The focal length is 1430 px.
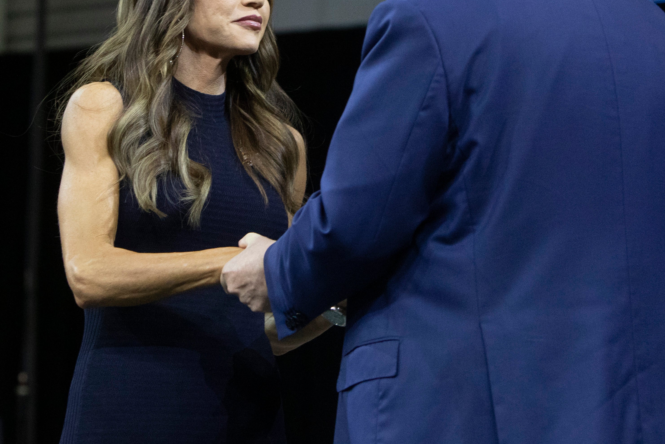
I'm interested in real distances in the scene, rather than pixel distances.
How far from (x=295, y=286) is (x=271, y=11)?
61cm

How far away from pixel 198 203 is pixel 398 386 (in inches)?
22.5

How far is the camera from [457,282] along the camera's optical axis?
1.35 m

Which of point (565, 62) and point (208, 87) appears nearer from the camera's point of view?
point (565, 62)

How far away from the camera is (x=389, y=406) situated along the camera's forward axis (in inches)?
53.5

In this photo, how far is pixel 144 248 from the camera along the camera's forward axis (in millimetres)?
1825

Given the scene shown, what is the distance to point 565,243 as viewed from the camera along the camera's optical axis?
1344 mm

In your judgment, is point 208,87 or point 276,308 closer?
point 276,308

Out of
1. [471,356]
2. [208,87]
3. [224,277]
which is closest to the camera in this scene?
[471,356]

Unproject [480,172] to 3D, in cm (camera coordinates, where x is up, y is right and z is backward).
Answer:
(5, 14, -136)

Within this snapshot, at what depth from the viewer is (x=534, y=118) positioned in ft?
4.46

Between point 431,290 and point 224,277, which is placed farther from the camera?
point 224,277

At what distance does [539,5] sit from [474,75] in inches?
4.2

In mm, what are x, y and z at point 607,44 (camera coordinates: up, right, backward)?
(174, 269, -1422)

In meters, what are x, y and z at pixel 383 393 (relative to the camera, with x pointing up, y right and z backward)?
(-0.16, 0.05, -1.37)

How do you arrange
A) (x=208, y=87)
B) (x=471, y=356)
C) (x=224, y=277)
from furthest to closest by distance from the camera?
(x=208, y=87) → (x=224, y=277) → (x=471, y=356)

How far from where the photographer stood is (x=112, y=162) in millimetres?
1819

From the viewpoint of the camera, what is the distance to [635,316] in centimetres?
136

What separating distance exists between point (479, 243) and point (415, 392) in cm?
15

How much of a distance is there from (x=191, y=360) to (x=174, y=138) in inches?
11.4

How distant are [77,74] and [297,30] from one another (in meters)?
5.75

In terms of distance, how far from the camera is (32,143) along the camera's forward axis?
781cm

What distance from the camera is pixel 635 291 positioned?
137 centimetres
